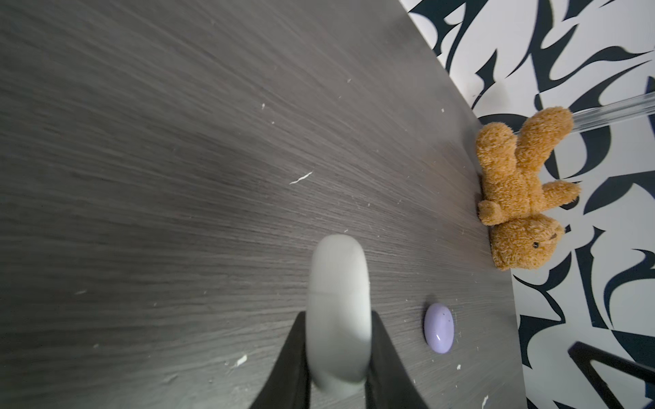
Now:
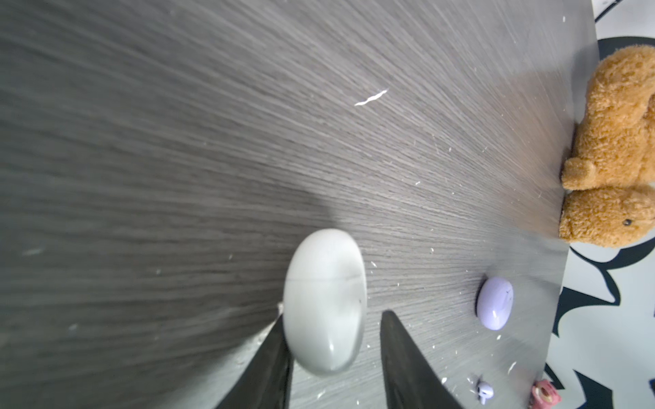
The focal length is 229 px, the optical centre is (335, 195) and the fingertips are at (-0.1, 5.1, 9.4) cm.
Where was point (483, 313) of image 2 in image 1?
[430, 339]
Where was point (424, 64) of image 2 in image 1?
[337, 153]
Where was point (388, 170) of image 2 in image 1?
[320, 223]
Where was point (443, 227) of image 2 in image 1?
[375, 263]
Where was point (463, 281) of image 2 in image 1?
[405, 309]
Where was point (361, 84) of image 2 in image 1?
[293, 171]
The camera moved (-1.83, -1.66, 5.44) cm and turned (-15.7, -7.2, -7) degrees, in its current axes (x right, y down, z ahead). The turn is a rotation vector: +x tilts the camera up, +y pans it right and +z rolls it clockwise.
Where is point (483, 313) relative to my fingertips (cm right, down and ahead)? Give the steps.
Same point in image 1: (430, 339)
Lens distortion: small
With the camera's turn undone = (430, 339) rotated by (15.7, 7.2, 7) degrees = (437, 279)
Shift in x = 437 - 483 = -46 px
Pixels from centre = 437 - 335 = 102 px
Depth = (focal length * move right - pixels from centre * move ahead) / shift = (229 * (-1.83) - 102 * 5.44) / (-46) = (-419.07 - 554.88) / (-46) = -973.95 / (-46) = 21.2 cm
Right of the camera: about 13.7 cm
Down from the camera: about 10.3 cm
From the fingertips = (right, down, depth) - fingertips = (13.7, 10.3, 21.2) - (-0.1, 5.1, 9.4) = (13.8, 5.2, 11.8) cm
Between the fingers? no
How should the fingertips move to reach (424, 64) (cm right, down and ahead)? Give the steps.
Same point in image 1: (337, 153)
Lens distortion: small
With the camera's turn undone = (337, 153) rotated by (15.7, 7.2, 7) degrees = (377, 85)
Shift in x = 377 - 424 = -47 px
Pixels from centre = 377 - 335 = 42 px
Depth = (focal length * move right - pixels from centre * move ahead) / shift = (229 * (-1.83) - 42 * 5.44) / (-47) = (-419.07 - 228.48) / (-47) = -647.55 / (-47) = 13.8 cm
Right of the camera: about 5.3 cm
Down from the camera: about -7.4 cm
From the fingertips = (right, down, depth) - fingertips = (5.3, -7.4, 13.8) - (-0.1, 5.1, 9.4) = (5.4, -12.5, 4.4) cm
Between the fingers? no
